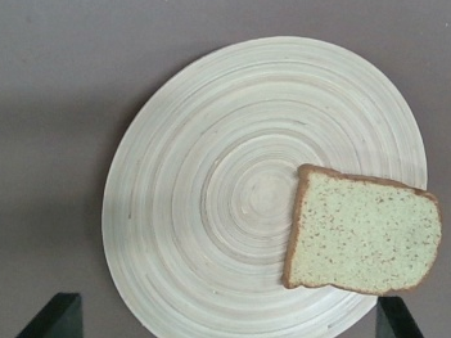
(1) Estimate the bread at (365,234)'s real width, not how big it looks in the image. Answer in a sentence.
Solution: It measures about 14.3cm.
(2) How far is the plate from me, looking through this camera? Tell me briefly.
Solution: Approximately 43.7cm.
